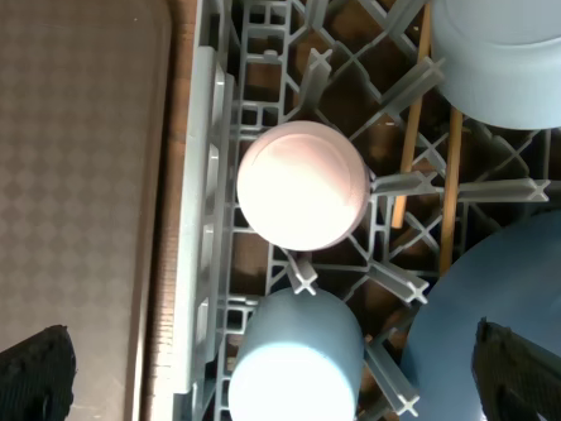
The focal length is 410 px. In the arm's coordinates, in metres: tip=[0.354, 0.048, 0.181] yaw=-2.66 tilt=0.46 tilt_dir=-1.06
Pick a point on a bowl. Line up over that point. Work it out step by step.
Bowl: pixel (546, 47)
Spot straight below the gripper: (269, 271)
Error right in the image: about 0.120 m
Error up in the image: about 0.108 m
Image right, in the arm's axes = (cos(yaw), sin(yaw)) = (cos(-2.66), sin(-2.66)) = (-0.886, -0.463)
Image up, in the arm's axes = (-sin(yaw), cos(yaw)) = (0.463, -0.886)
Move = error right * image right + error up * image up = 0.120 * (-0.886, -0.463) + 0.108 * (0.463, -0.886) = (-0.056, -0.151) m
New position = tip + move = (0.354, 0.048) + (-0.056, -0.151) = (0.298, -0.103) m
Length of the move = sqrt((-0.056)^2 + (-0.151)^2) = 0.161 m
Lined up already (within 0.02 m)? 0.161 >= 0.02, so no
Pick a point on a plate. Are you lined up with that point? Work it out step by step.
Plate: pixel (546, 325)
Spot straight below the gripper: (269, 271)
Error right in the image: about 0.125 m
Error up in the image: about -0.013 m
Image right, in the arm's axes = (cos(yaw), sin(yaw)) = (cos(-2.66), sin(-2.66)) = (-0.886, -0.463)
Image up, in the arm's axes = (-sin(yaw), cos(yaw)) = (0.463, -0.886)
Move = error right * image right + error up * image up = 0.125 * (-0.886, -0.463) + (-0.013) * (0.463, -0.886) = (-0.117, -0.046) m
New position = tip + move = (0.354, 0.048) + (-0.117, -0.046) = (0.237, 0.002) m
Length of the move = sqrt((-0.117)^2 + (-0.046)^2) = 0.126 m
Lined up (within 0.02 m)? 0.126 >= 0.02, so no
